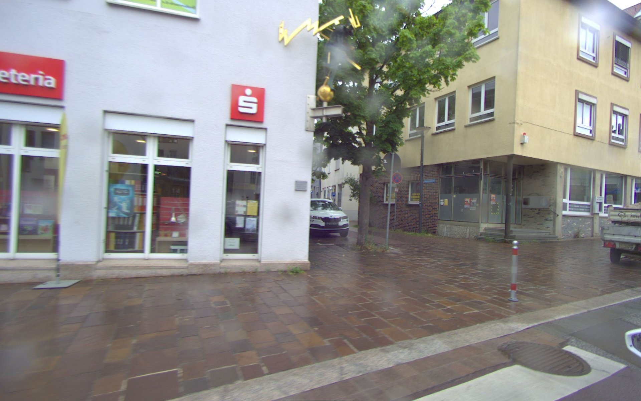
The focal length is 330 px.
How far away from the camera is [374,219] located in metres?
20.9

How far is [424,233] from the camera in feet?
50.4

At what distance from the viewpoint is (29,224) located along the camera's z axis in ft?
20.5

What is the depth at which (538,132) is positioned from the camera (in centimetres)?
1365

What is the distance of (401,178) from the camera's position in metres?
18.5

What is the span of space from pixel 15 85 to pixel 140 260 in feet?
11.3

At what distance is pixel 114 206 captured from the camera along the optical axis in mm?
6208

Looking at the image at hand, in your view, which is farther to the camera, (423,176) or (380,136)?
(423,176)

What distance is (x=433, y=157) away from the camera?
1650cm

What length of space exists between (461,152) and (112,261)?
45.8ft

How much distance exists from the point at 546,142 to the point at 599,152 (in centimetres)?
451

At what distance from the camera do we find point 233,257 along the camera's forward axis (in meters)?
6.74

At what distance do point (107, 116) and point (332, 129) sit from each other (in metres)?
6.42

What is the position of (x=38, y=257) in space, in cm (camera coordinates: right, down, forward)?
(-505, 92, 584)

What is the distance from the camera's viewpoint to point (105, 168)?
609 cm

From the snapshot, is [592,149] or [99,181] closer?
[99,181]

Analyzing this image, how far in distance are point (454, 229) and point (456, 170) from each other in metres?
3.45

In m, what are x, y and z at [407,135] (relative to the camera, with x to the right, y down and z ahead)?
(4.73, -3.61, 18.44)

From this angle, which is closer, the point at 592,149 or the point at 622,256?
the point at 622,256

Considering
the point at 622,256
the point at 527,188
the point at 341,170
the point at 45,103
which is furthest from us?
the point at 341,170

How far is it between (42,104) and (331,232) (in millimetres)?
10850

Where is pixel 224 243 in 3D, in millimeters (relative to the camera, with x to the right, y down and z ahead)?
(-2013, 801, 6744)

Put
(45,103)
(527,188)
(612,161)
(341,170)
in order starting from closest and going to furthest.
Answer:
(45,103), (527,188), (612,161), (341,170)
